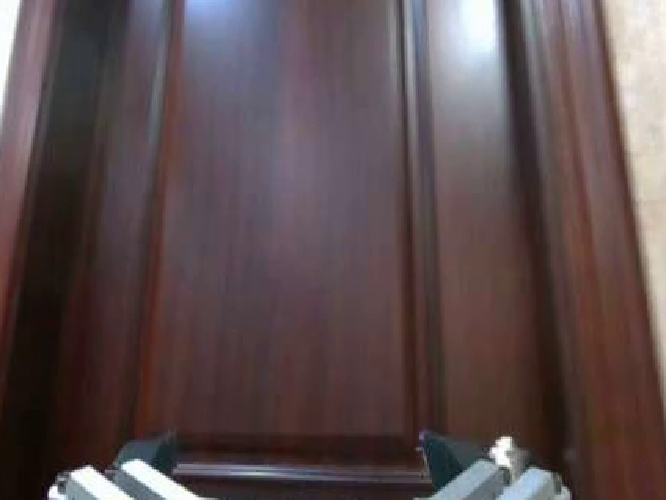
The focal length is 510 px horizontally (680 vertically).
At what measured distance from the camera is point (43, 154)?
0.712m

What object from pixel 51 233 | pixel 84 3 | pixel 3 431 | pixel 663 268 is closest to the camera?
pixel 663 268

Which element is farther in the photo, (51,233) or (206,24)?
(206,24)

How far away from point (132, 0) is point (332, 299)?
1.911 ft

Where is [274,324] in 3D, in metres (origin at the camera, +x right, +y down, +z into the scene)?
(-0.081, 0.075, 0.678)

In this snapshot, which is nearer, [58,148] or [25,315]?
[25,315]

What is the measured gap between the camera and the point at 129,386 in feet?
2.268

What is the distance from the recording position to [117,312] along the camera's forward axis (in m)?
0.730

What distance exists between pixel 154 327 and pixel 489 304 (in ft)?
1.477

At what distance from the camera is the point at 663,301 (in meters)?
0.504

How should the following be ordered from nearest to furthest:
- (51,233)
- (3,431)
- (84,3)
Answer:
(3,431) → (51,233) → (84,3)

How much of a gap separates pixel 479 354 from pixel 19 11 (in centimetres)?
78.4

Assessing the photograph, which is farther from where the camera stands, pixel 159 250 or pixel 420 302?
pixel 159 250

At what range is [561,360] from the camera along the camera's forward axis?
544 mm

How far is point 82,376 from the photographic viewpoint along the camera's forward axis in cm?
70.7

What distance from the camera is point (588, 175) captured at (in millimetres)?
537

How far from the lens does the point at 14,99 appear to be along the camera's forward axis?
0.724 metres

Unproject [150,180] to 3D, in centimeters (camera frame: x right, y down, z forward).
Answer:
(-29.2, -8.4, 78.6)

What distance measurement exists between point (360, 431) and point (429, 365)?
102 millimetres

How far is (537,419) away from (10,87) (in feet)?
2.626

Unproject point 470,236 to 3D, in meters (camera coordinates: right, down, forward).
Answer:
(0.168, -0.012, 0.659)

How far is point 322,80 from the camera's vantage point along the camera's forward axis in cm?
77.5

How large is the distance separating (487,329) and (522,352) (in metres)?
0.041
